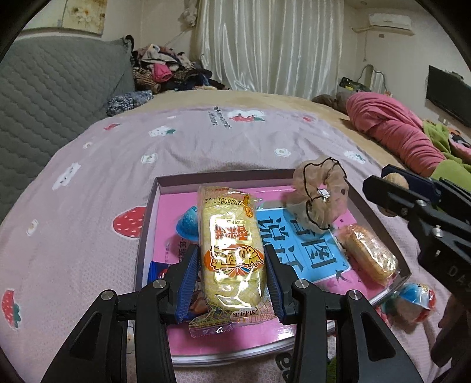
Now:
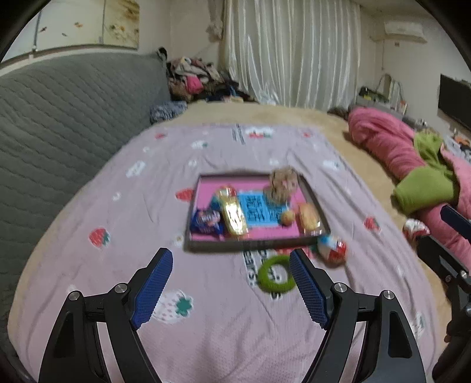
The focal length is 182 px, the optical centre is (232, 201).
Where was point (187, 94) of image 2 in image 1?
[153, 83]
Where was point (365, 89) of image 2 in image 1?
[346, 80]
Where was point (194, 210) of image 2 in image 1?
[145, 265]
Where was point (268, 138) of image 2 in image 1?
[261, 122]
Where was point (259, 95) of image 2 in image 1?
[234, 84]
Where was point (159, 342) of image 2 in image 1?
out of view
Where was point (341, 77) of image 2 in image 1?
[321, 67]
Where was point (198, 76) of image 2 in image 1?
[166, 63]
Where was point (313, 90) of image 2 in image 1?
[293, 80]
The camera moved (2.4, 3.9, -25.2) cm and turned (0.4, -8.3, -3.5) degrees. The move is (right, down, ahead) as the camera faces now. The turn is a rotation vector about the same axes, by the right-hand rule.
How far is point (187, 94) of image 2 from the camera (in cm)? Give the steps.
Match in image 1: (153, 83)
Lens distortion: too large to triangulate
Depth by eye ≈ 148.3 cm
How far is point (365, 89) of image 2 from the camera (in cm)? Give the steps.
Match in image 1: (346, 80)
Lens distortion: too large to triangulate
Depth by eye ≈ 202.2 cm
